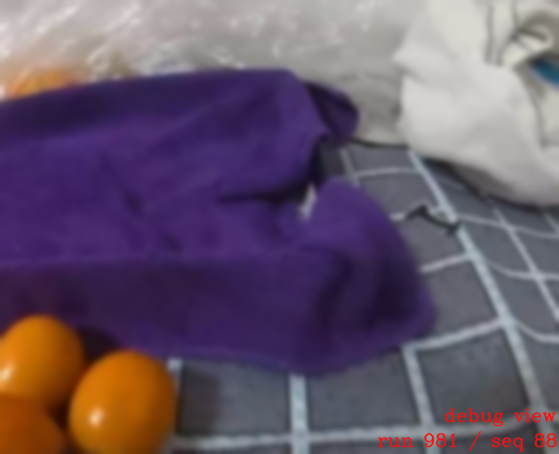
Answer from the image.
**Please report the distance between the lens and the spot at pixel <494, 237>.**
8.5 in

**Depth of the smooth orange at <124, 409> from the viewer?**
4.2 in

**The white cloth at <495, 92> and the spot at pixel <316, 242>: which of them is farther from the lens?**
the white cloth at <495, 92>

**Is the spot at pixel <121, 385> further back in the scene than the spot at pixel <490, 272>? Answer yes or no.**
no

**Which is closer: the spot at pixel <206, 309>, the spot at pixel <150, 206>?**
the spot at pixel <206, 309>

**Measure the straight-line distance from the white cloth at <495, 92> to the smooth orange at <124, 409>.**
9.3 in

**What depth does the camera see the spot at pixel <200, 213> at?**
8.3 in

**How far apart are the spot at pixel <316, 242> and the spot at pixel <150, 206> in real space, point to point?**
4.1 in

